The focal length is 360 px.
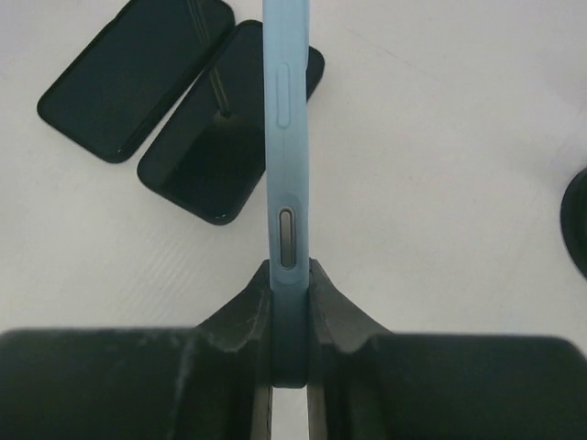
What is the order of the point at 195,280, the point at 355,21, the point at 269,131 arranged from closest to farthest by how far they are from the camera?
the point at 269,131
the point at 195,280
the point at 355,21

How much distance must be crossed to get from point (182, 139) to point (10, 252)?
0.438ft

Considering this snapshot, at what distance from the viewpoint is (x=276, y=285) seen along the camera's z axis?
10.4 cm

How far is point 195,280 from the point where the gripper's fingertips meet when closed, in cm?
10.6

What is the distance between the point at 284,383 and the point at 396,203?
175 millimetres

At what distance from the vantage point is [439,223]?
250mm

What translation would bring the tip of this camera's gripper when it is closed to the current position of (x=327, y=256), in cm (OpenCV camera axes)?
(2.4, 0.3, 9.2)

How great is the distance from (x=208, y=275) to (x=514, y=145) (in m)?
0.243

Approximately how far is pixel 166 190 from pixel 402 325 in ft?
0.587

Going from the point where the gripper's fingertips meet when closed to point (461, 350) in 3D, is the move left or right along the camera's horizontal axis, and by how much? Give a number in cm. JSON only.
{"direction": "right", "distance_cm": 1.7}

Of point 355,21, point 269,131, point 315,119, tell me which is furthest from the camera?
point 355,21

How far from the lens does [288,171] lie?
99 mm

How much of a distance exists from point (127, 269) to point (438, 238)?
0.690ft

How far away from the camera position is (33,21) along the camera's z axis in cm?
27.0

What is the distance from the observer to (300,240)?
0.102 m

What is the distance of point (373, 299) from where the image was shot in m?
0.236

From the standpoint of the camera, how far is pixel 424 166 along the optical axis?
26.0cm

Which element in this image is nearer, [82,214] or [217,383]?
[217,383]

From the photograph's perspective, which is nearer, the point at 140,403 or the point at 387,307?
the point at 140,403

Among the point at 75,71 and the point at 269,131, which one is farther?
the point at 75,71

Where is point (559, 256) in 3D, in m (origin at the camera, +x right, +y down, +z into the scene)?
(0.187, 0.022, 0.249)

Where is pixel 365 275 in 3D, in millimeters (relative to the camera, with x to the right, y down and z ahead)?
(47, 34, 239)

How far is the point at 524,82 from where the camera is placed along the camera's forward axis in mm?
280

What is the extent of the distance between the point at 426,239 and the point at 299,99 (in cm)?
18.1

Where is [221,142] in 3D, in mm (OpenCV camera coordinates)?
(-50, -57, 245)

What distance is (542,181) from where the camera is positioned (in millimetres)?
262

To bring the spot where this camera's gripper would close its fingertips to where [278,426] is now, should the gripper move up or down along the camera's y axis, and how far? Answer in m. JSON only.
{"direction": "down", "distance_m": 0.105}
